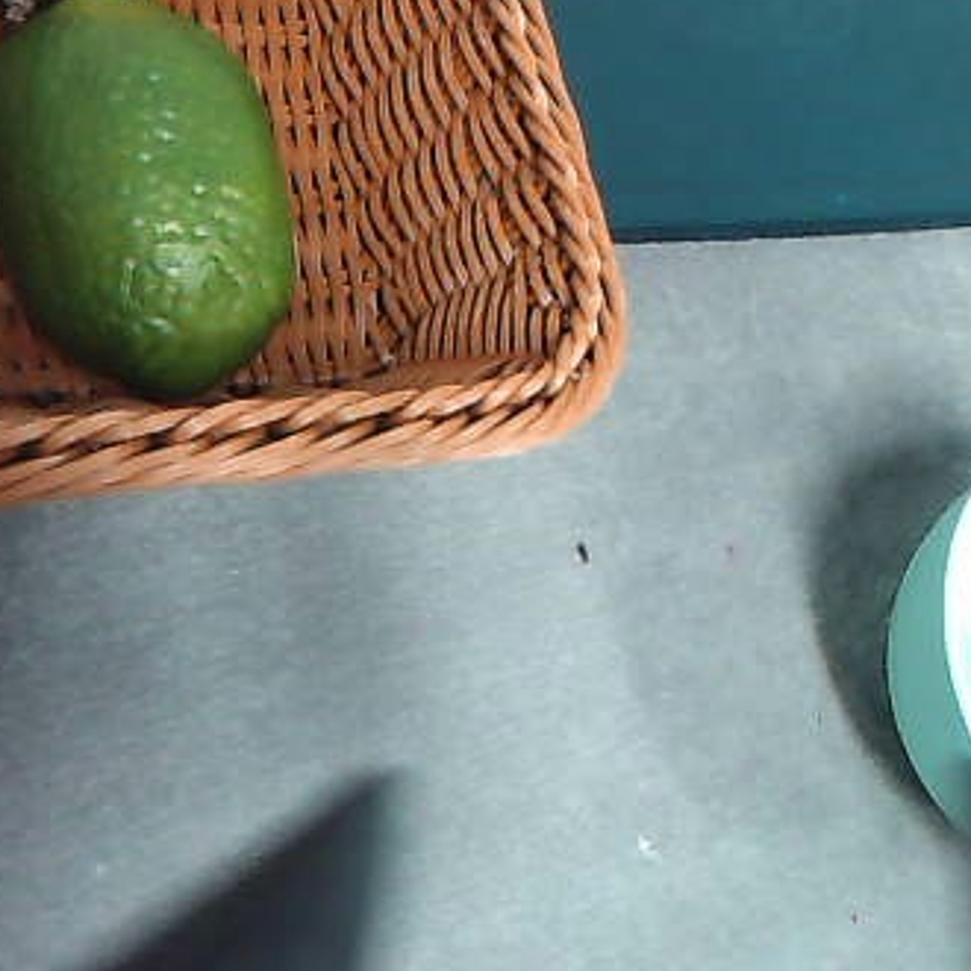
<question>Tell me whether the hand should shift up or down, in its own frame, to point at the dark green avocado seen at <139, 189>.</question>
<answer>up</answer>
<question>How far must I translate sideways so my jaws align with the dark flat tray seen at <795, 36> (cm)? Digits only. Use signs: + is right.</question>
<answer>3.5</answer>
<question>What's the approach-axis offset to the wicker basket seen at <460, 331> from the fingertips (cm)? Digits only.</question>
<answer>18.9</answer>
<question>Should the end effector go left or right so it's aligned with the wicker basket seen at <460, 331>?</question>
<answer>left</answer>
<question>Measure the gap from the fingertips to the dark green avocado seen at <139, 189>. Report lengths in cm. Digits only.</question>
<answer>17.4</answer>
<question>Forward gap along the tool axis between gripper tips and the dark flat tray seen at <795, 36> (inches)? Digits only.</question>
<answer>13.7</answer>
